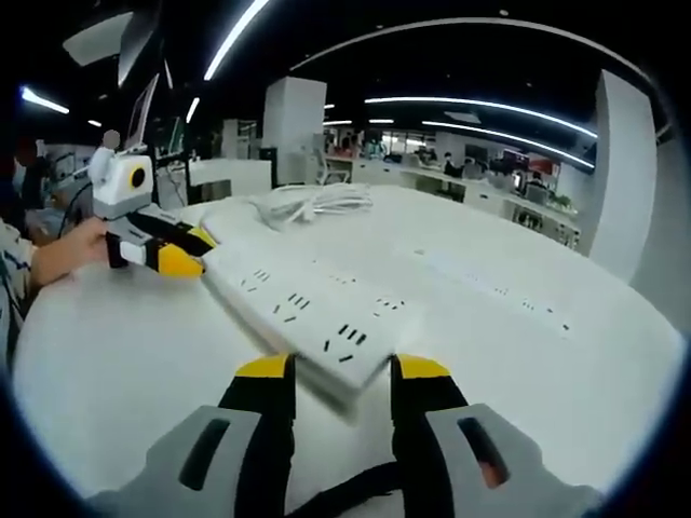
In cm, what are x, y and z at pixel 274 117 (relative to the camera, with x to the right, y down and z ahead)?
(-133.0, -275.2, 366.5)

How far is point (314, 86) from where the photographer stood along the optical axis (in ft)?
11.773

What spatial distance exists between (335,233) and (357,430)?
280 mm

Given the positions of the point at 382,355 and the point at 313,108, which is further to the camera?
the point at 313,108

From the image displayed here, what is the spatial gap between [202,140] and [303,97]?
2.175m

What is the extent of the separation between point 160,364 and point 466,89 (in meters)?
4.644

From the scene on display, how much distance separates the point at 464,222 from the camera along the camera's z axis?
488mm

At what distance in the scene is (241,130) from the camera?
410.3 cm

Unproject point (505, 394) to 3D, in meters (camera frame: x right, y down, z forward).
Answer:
(0.110, 0.092, 0.105)

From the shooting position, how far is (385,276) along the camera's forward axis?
23.9cm

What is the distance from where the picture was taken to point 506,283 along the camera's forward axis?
24.0 cm

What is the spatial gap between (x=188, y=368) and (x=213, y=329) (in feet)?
0.130

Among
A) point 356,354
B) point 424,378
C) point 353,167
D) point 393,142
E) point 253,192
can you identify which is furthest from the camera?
point 393,142

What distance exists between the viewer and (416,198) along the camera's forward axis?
2.316 feet

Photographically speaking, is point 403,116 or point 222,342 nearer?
point 222,342

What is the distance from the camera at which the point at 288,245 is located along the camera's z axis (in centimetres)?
29.2

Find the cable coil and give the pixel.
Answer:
(314, 200)

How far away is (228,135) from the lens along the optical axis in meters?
4.011

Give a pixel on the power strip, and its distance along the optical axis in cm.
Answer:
(308, 308), 15.8 cm
